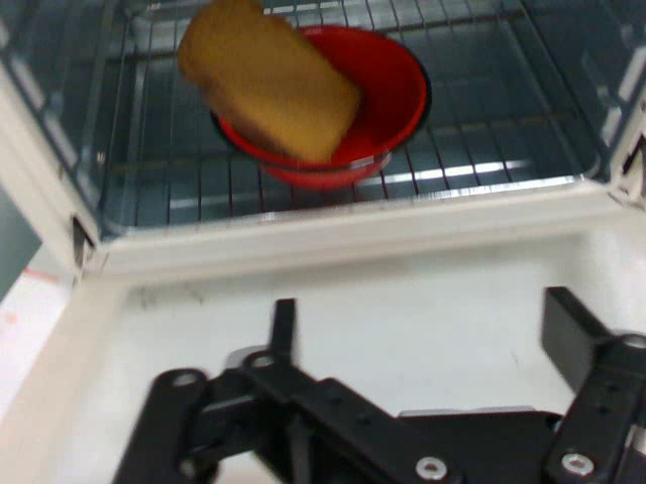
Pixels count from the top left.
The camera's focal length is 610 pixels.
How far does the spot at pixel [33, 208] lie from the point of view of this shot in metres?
About 0.379 m.
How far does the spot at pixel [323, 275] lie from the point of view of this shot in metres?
About 0.471 m.
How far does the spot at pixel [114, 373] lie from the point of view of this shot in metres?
About 0.431 m.
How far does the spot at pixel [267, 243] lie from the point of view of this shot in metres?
About 0.445 m.
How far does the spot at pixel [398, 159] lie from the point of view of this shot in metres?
About 0.531 m.
